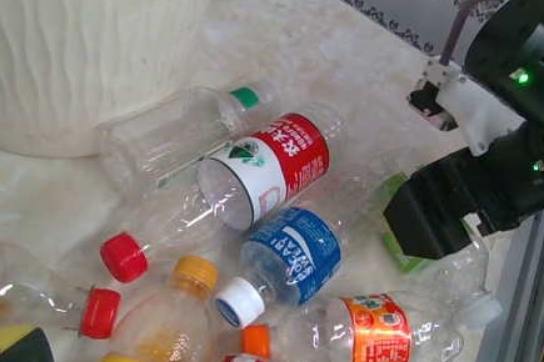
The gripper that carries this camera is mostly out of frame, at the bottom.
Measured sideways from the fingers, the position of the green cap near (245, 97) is 4 cm to the left.
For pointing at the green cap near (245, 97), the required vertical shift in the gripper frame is down.
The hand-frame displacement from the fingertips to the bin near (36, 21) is 14 cm to the left, 3 cm up and 21 cm forward.
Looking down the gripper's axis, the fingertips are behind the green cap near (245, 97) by 34 cm.
